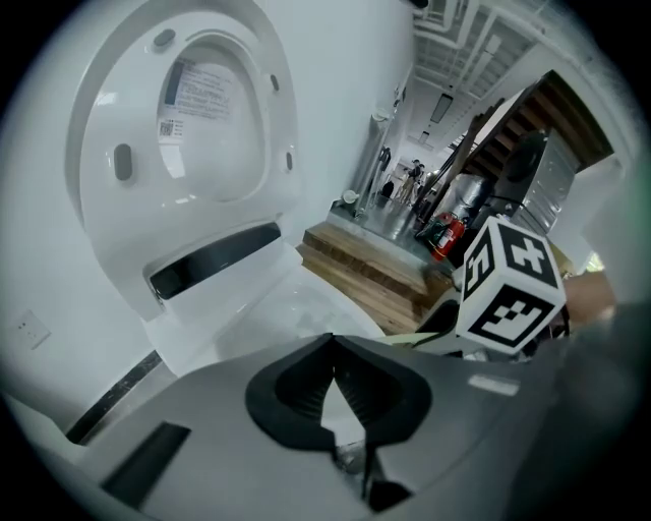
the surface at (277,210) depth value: 13.5 inches
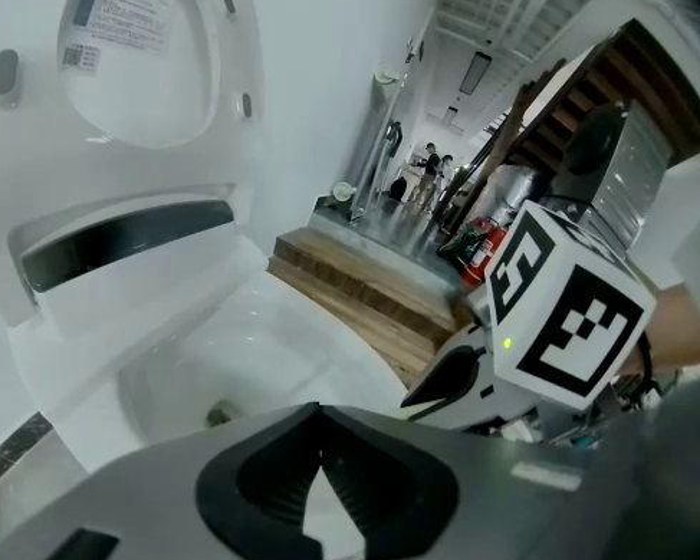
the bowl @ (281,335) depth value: 15.6 inches
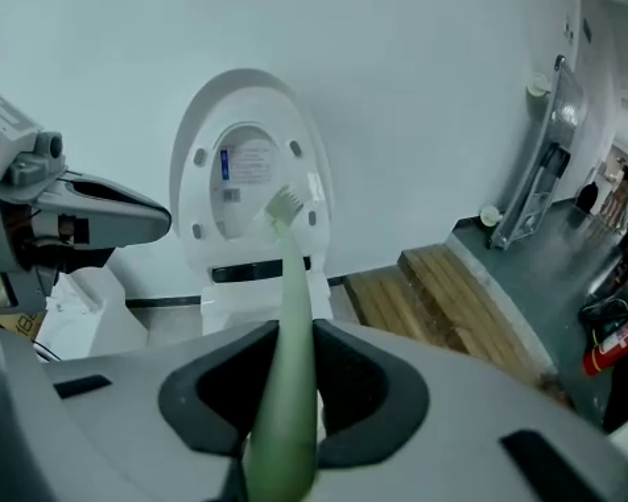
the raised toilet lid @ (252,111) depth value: 15.2 inches
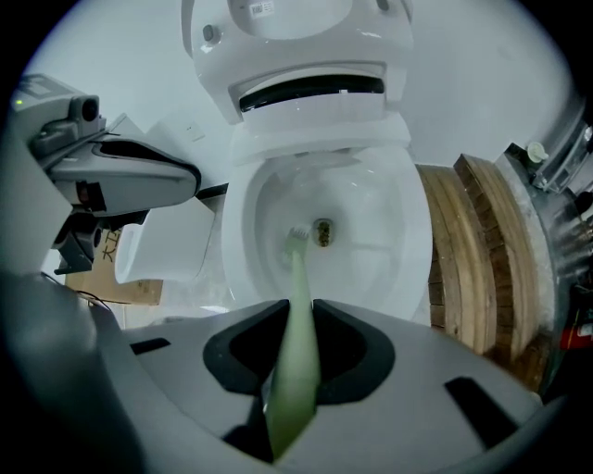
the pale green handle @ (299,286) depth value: 4.7 inches
